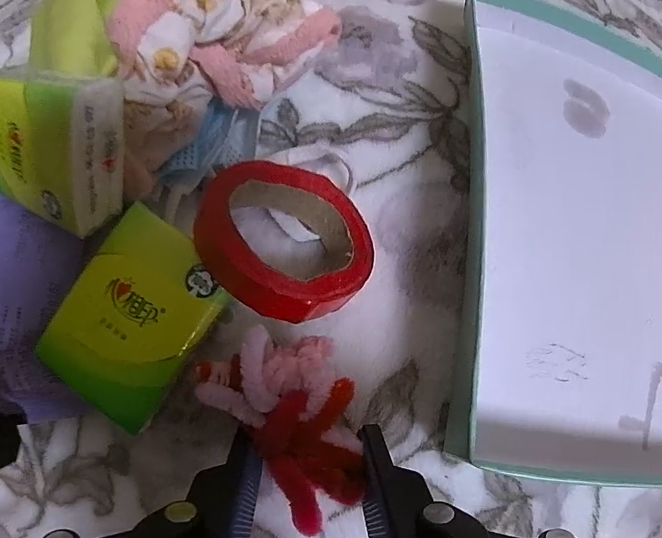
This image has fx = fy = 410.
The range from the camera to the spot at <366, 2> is 20.6 cm.
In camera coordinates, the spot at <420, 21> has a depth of 19.9 cm.
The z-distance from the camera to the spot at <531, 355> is 13.2 cm.
